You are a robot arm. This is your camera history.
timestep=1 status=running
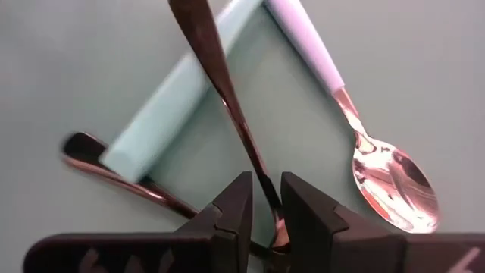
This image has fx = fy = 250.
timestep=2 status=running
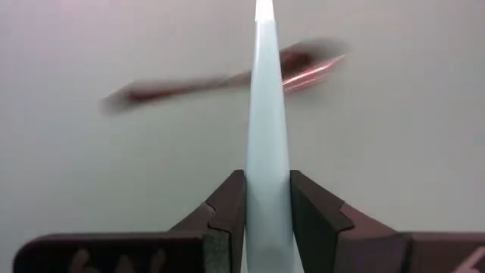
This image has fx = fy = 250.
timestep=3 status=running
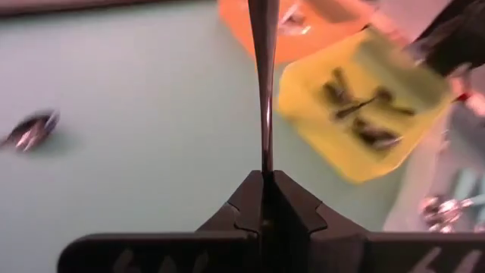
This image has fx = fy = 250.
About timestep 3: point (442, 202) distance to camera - 338 millimeters.
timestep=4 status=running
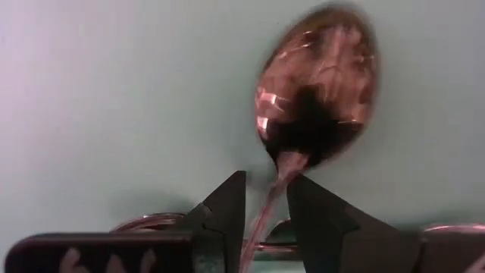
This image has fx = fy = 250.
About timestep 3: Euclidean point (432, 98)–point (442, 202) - 181 millimeters.
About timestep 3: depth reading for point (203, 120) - 335 millimeters.
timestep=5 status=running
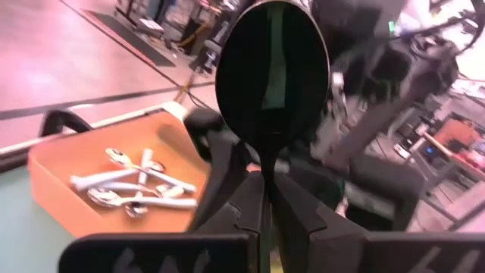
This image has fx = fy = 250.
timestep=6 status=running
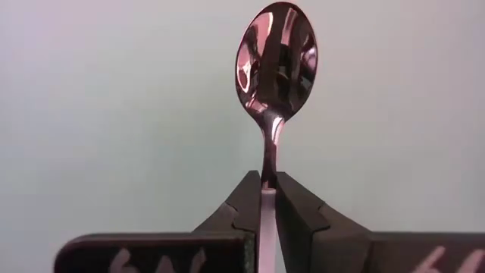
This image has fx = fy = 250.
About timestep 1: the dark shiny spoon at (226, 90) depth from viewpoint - 108 millimeters.
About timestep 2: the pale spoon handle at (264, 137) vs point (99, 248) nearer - Point (99, 248).
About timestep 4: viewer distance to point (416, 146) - 102 millimeters.
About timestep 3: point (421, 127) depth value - 374 millimeters.
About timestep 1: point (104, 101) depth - 119 millimeters.
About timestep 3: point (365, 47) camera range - 455 millimeters.
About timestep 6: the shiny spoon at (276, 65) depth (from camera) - 96 millimeters.
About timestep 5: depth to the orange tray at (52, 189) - 263 millimeters.
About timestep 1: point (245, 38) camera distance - 119 millimeters.
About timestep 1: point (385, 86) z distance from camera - 115 millimeters.
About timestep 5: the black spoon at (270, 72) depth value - 94 millimeters.
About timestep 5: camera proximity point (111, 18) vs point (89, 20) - Point (89, 20).
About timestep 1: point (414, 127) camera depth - 112 millimeters.
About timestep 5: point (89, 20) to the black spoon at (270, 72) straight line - 3957 millimeters.
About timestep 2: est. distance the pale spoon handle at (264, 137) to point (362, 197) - 129 millimeters.
